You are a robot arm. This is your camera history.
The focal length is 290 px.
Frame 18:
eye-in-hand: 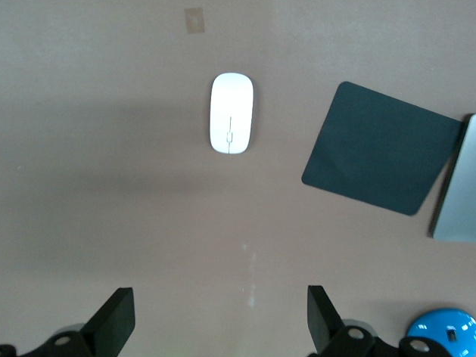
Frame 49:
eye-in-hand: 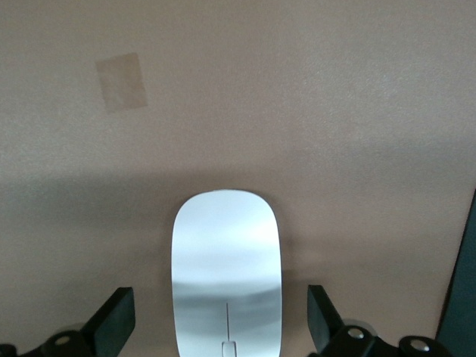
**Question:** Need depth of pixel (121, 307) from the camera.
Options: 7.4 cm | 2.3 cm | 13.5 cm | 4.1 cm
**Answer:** 13.5 cm

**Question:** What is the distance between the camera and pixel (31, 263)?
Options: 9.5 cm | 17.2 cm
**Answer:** 17.2 cm

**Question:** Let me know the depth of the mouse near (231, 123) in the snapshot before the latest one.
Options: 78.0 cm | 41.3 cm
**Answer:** 41.3 cm

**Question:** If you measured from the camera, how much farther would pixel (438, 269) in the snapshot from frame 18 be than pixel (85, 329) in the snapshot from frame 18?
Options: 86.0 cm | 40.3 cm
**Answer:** 40.3 cm

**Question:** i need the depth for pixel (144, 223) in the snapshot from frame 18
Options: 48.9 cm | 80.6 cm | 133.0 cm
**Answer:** 48.9 cm

